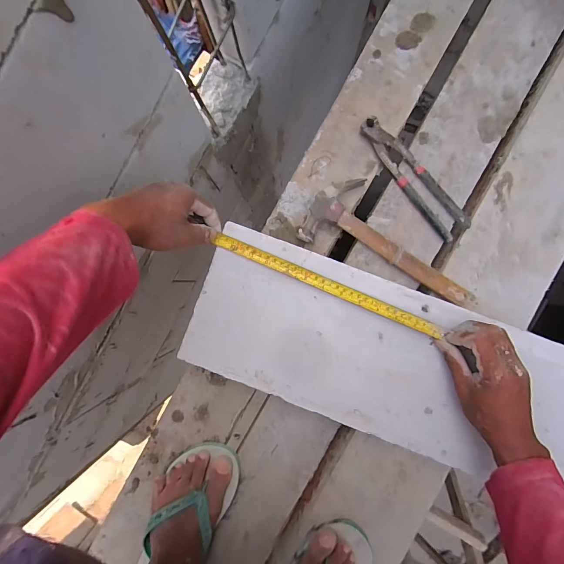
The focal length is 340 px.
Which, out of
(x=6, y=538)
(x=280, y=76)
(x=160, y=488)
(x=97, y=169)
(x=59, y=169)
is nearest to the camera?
(x=6, y=538)

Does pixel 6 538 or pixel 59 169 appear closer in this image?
pixel 6 538

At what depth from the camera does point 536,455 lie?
1.160 ft

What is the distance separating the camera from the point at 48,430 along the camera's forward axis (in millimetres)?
647

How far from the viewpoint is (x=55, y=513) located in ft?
5.03

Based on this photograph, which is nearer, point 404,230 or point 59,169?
point 59,169

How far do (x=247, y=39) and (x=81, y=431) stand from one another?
2.999 ft

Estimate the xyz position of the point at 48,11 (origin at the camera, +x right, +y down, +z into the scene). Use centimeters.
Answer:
(-19.4, -22.4, 28.0)

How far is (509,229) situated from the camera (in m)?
0.51

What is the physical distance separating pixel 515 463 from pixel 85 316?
1.458ft

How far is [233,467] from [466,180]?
22.16 inches

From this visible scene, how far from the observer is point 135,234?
13.37 inches

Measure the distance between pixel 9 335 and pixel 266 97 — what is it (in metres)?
0.78

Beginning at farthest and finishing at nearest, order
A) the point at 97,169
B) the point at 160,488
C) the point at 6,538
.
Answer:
the point at 160,488 → the point at 97,169 → the point at 6,538

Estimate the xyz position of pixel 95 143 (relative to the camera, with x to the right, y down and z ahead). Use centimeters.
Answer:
(-22.0, -16.4, 40.1)

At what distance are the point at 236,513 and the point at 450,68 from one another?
0.76 m

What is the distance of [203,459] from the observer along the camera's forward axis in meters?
0.51

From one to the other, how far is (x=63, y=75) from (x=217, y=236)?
22.5 centimetres

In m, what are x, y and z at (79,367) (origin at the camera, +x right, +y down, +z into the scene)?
(-0.380, 0.162, 0.637)

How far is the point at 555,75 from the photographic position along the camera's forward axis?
0.51 metres

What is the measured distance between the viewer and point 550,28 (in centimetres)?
51.2

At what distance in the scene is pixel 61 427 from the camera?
2.258ft

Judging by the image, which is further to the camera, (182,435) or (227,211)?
(227,211)
